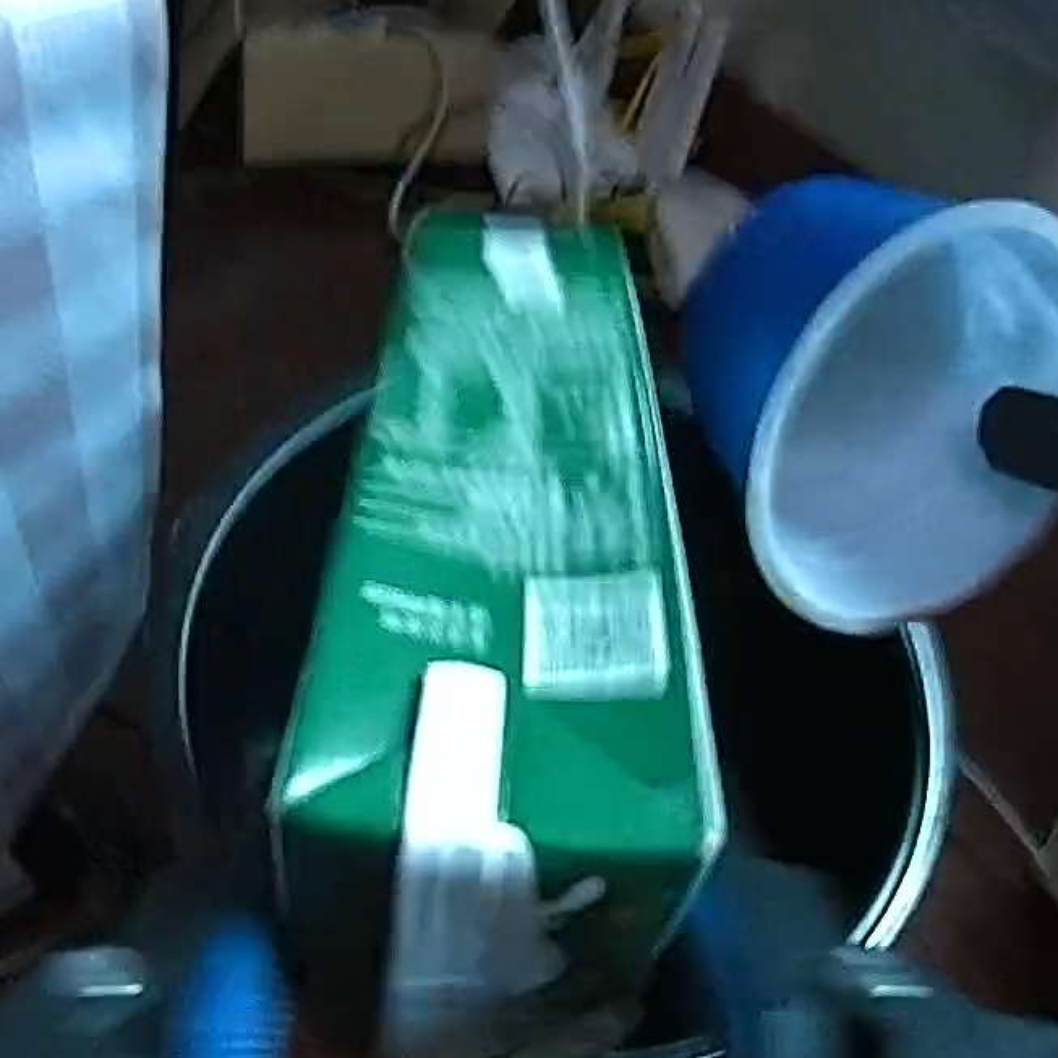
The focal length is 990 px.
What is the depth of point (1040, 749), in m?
0.581
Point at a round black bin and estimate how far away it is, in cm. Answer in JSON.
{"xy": [833, 728], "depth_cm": 32.5}
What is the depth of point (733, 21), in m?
0.788
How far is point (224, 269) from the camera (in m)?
0.678
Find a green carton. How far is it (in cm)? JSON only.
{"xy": [501, 778], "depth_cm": 8.5}
